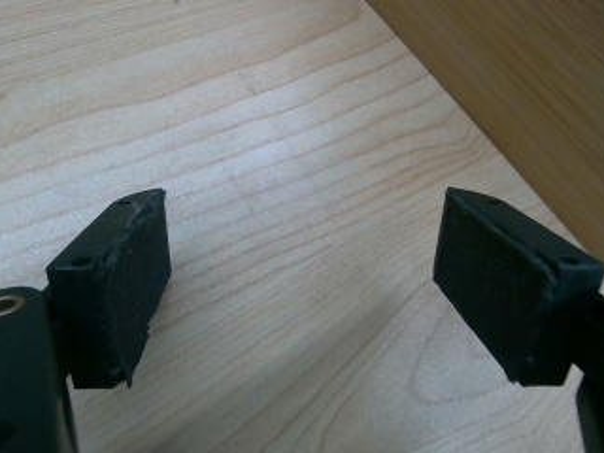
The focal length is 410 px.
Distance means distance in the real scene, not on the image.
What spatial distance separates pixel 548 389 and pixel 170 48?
0.499ft

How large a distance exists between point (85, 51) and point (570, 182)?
0.513 feet

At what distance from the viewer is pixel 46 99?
115 millimetres

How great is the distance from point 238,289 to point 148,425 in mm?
37

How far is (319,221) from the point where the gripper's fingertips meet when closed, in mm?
14

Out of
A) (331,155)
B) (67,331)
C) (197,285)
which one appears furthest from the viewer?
(331,155)

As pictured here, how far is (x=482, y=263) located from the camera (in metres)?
0.082

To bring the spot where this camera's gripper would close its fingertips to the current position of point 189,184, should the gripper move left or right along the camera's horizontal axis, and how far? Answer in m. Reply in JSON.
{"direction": "left", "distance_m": 0.030}

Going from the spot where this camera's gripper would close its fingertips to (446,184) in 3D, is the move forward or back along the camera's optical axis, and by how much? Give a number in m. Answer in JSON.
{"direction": "forward", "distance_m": 0.027}

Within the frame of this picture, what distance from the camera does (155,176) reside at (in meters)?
0.114

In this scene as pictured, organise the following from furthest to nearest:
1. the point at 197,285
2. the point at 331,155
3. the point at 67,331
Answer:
the point at 331,155 → the point at 197,285 → the point at 67,331

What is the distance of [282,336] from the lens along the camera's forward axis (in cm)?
10.4

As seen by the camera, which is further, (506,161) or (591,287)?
(506,161)

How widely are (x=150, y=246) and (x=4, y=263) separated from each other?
4.3 centimetres

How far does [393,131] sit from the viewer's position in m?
0.139

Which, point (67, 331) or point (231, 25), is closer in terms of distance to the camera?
point (67, 331)

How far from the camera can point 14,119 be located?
0.363 feet

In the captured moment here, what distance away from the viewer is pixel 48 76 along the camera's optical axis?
119 millimetres

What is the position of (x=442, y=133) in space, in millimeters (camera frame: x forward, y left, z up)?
(144, -48, 32)

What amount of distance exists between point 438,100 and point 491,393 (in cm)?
9.7

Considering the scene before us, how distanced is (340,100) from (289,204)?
0.146 feet

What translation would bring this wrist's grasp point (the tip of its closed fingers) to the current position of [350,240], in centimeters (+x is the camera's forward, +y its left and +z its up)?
(1.1, -1.6, -0.9)

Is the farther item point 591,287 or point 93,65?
point 93,65

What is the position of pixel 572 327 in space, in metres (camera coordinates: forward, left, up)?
(0.069, -0.044, -0.016)

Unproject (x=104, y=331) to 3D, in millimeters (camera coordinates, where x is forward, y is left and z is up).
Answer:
(66, 33, -17)

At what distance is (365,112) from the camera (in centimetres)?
14.0

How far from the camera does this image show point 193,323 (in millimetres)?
100
